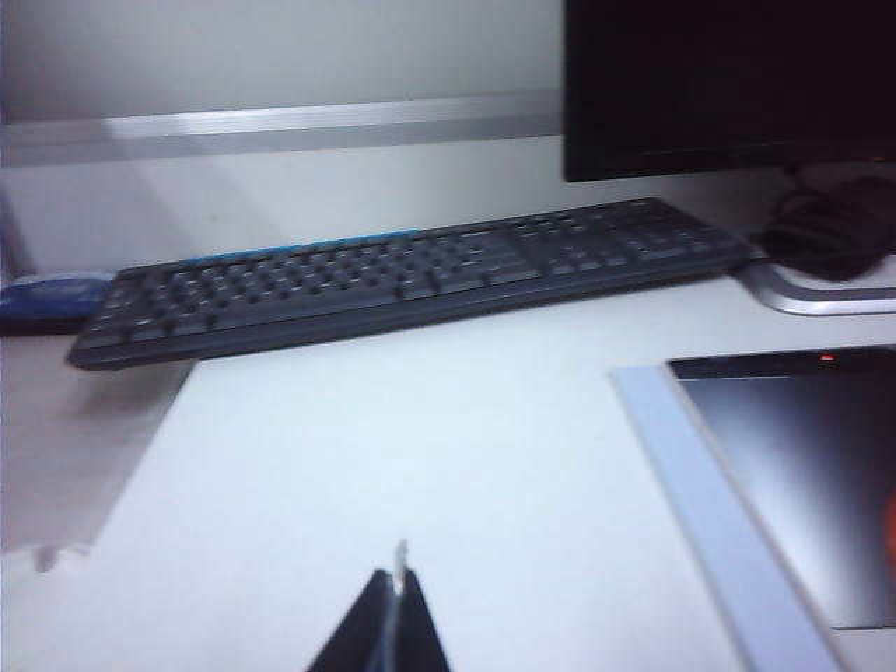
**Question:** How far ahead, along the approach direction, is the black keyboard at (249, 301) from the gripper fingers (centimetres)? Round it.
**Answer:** 30

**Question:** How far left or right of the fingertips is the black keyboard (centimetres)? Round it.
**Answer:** 13 left

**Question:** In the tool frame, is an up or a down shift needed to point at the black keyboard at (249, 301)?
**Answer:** down

